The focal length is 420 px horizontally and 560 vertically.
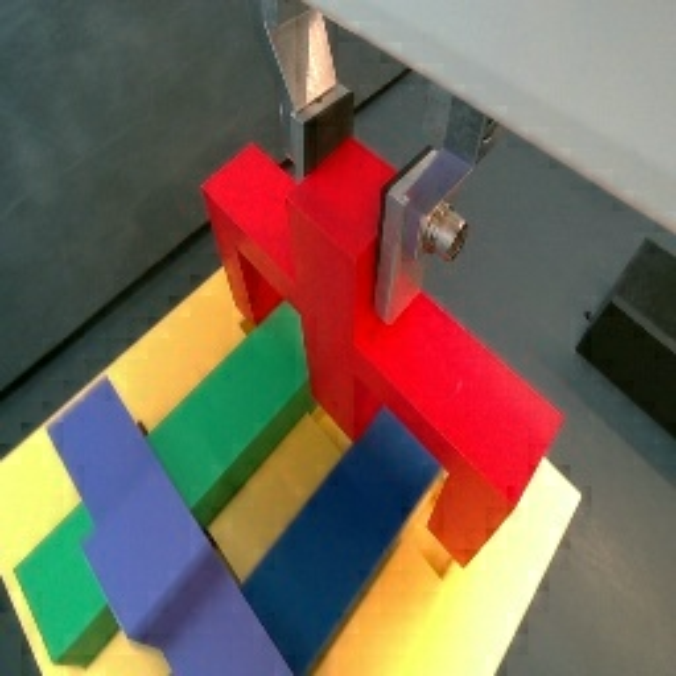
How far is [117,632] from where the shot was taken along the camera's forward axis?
19.0 centimetres

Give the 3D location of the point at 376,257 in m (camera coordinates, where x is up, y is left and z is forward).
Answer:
(0.020, -0.014, 0.129)

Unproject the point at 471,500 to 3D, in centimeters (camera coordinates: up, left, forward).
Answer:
(-4.1, -4.8, 13.9)

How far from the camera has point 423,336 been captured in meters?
0.147

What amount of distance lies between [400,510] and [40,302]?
0.276m

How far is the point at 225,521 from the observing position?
0.208m

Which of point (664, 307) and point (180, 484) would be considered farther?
point (664, 307)

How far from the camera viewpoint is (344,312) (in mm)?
140

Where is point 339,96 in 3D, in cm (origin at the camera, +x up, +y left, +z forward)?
(5.9, -0.3, 13.3)

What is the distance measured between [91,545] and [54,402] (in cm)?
20.0

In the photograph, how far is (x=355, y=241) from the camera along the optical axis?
0.123m

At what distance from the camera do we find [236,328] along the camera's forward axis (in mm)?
258

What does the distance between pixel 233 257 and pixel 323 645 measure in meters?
0.135

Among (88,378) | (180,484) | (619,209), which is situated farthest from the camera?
(619,209)

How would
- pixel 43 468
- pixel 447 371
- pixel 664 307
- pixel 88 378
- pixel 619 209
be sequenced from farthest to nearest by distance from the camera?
pixel 619 209
pixel 664 307
pixel 88 378
pixel 43 468
pixel 447 371

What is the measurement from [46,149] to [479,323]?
1.104 ft

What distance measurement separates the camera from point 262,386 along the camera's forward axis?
21.0 cm

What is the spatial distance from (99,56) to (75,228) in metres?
0.097

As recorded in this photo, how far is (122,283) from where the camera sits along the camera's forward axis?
32.4 centimetres

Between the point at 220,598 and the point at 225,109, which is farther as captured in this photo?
the point at 225,109

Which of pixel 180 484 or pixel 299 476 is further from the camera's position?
pixel 299 476

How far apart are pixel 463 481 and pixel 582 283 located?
0.931 ft

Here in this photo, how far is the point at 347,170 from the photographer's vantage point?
0.449 feet
